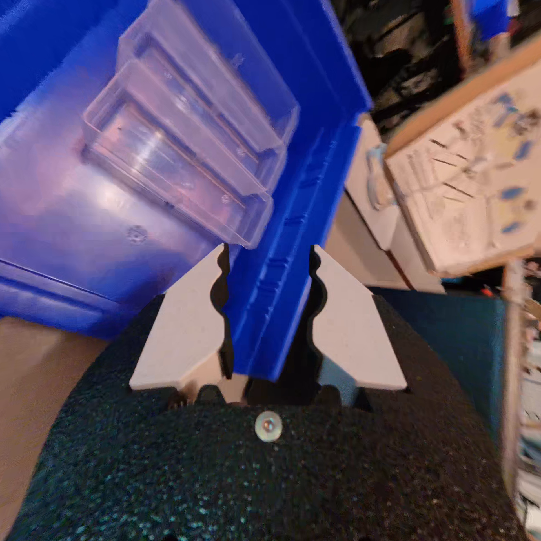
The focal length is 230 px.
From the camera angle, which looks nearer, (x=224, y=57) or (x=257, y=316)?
(x=257, y=316)

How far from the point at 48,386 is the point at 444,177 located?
43.9cm

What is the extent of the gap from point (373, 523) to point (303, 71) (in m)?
0.30

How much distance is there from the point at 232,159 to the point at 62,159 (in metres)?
0.12

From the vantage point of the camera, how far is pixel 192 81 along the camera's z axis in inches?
8.29

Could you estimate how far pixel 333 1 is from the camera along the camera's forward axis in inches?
56.54

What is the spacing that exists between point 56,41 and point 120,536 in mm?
236

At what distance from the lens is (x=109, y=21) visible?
0.17 m

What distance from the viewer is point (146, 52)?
7.41 inches

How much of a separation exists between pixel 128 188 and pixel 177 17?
5.21 inches

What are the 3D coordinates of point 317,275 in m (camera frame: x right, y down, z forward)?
(0.022, 0.003, 0.105)

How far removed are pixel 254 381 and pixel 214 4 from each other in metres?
0.36

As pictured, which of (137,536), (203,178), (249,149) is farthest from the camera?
(249,149)

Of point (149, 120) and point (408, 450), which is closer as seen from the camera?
point (408, 450)

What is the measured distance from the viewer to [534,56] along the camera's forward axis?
204mm

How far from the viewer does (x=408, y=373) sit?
2.56 inches

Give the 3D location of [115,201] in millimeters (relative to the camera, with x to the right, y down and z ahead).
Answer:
(-122, -54, 178)

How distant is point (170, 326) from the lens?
7.9cm

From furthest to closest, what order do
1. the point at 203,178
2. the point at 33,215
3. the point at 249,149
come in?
1. the point at 249,149
2. the point at 203,178
3. the point at 33,215

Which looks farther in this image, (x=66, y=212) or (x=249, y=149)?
(x=249, y=149)

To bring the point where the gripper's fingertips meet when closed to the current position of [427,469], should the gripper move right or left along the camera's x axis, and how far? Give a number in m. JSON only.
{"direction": "right", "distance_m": 0.030}

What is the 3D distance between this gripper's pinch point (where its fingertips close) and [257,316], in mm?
66

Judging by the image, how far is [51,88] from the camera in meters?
0.15

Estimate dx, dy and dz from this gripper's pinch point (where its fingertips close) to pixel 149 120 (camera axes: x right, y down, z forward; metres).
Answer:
(-0.102, -0.113, 0.039)

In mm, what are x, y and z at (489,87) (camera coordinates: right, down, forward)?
(214, -178, 221)

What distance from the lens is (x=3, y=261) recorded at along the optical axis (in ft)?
0.46

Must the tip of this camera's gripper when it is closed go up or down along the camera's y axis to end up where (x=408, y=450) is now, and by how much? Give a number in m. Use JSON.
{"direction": "down", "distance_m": 0.051}
